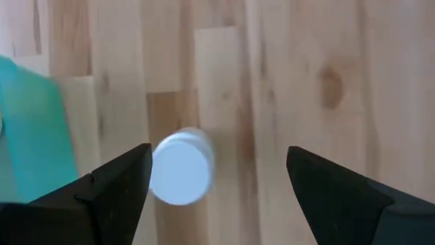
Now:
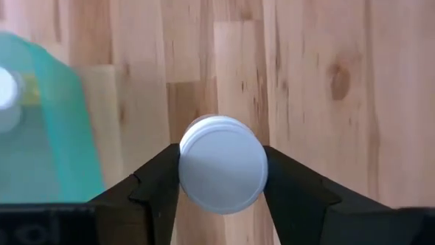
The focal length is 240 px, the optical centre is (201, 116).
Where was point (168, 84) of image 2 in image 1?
[148, 94]
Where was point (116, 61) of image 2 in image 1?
[95, 72]
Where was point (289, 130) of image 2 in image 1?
[277, 141]
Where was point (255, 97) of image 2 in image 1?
[239, 106]
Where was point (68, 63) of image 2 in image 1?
[48, 74]
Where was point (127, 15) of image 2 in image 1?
[106, 25]
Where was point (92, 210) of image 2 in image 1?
on the gripper
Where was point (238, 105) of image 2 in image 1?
[221, 115]
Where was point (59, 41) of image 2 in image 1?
[39, 53]
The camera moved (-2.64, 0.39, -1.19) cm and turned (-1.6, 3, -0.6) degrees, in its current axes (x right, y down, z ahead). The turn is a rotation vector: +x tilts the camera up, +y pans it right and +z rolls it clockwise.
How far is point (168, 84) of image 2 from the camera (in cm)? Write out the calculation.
In image 1: (148, 94)
Lens distortion: small
With the camera's turn undone = (148, 94) rotated by (1.6, -3, 0.6) degrees = (135, 86)
Disparity in x = 135 - 168 = -33 px
Pixels from centre = 135 - 201 = -66 px
Depth = (focal length * move right - pixels from centre * move ahead) / disparity = (240 * (-2.64) - (-66) * (-1.19)) / (-33) = (-633.6 - 78.54) / (-33) = -712.14 / (-33) = 21.6 cm
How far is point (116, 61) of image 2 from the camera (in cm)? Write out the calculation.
In image 1: (95, 72)
Lens distortion: small
With the camera's turn undone = (95, 72) rotated by (1.6, -3, 0.6) degrees = (79, 63)
Disparity in x = 79 - 116 = -37 px
Pixels from centre = 79 - 201 = -122 px
Depth = (focal length * move right - pixels from centre * move ahead) / disparity = (240 * (-2.64) - (-122) * (-1.19)) / (-37) = (-633.6 - 145.18) / (-37) = -778.78 / (-37) = 21.0 cm
